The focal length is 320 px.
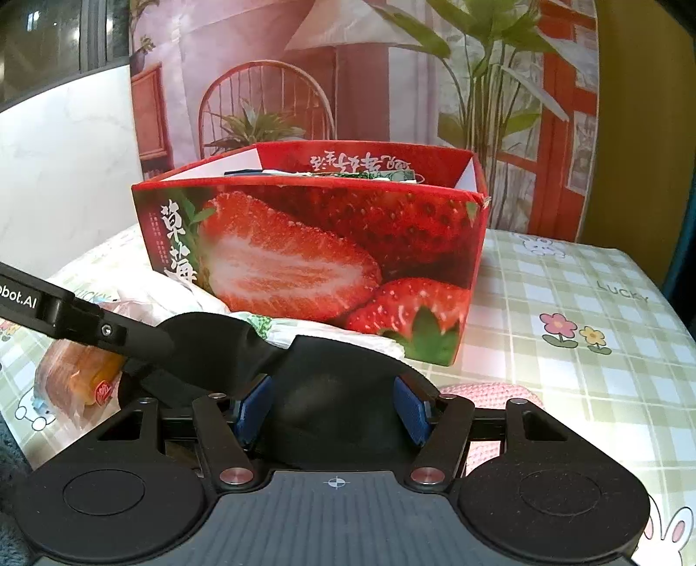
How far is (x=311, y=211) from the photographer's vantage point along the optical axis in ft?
0.668

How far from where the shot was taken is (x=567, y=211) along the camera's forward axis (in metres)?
0.463

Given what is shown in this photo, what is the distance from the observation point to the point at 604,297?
29.4 centimetres

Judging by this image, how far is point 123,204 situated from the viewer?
1.026 meters

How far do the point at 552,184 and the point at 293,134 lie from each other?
0.542m

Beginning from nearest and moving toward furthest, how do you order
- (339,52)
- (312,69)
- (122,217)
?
1. (339,52)
2. (312,69)
3. (122,217)

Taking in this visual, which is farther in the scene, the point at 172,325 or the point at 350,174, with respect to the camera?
the point at 350,174

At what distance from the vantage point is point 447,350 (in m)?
0.223

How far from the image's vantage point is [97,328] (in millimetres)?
125

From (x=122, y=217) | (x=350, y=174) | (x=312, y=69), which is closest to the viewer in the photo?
(x=350, y=174)

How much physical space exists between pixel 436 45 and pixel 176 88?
699 mm

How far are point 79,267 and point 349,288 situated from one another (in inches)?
19.18

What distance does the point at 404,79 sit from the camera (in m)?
0.484

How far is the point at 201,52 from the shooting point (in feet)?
1.983

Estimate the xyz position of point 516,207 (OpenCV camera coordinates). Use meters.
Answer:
(0.340, -0.178, 0.509)

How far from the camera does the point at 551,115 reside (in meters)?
0.392

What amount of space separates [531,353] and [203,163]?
403 millimetres

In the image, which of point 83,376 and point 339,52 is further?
point 339,52

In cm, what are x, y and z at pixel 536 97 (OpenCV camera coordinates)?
(35.1, -35.6, 39.0)

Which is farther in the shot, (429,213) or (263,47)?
(263,47)

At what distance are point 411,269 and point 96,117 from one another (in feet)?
4.204

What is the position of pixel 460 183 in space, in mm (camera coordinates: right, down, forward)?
(146, -136, 330)

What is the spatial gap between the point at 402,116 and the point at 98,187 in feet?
3.587
